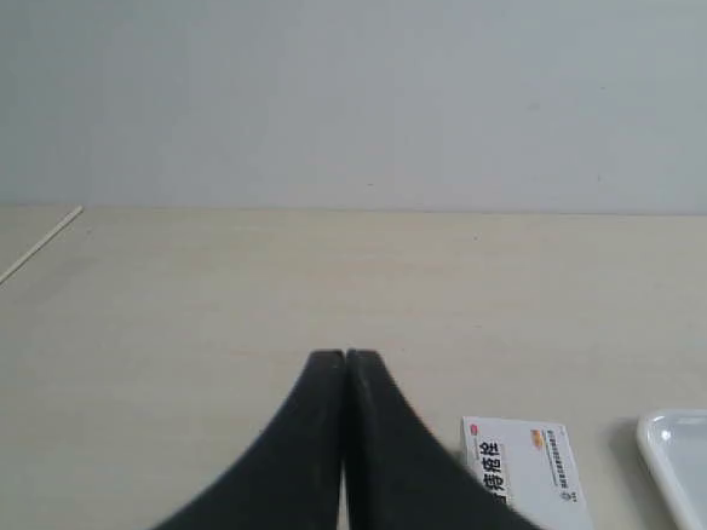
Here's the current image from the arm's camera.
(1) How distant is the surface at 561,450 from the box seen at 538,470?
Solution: About 22 millimeters
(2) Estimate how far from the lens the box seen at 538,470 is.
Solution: About 353 millimeters
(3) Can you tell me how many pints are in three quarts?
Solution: There are six pints in three quarts.
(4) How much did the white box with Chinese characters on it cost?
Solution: Can't tell from the photo.
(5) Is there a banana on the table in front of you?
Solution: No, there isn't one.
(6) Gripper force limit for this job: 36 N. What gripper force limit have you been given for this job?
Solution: The gripper force limit is 36 N.
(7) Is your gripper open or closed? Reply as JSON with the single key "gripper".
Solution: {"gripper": "closed"}
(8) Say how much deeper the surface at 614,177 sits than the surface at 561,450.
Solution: About 332 millimeters
